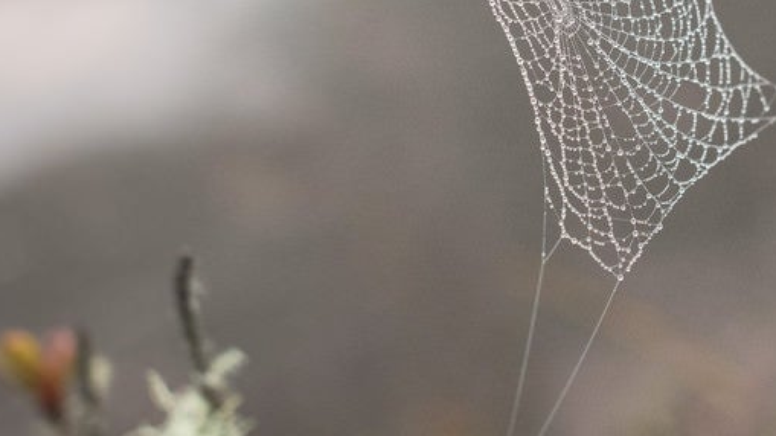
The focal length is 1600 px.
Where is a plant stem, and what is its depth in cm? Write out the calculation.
Pixel: (192, 328)
Endpoints: (180, 256), (212, 407)
Apparent size = sqrt((212 - 180)^2 + (407 - 256)^2) = 154 px
Physical size: about 2.4 cm
Depth = focal length * physical size / apparent size = 1600 * 2.4 / 154 = 24.9 cm
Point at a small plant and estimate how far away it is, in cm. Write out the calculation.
Pixel: (37, 366)
Endpoints: (3, 333), (67, 398)
Apparent size = sqrt((67 - 3)^2 + (398 - 333)^2) = 91 px
Physical size: about 1.6 cm
Depth = focal length * physical size / apparent size = 1600 * 1.6 / 91 = 28.1 cm
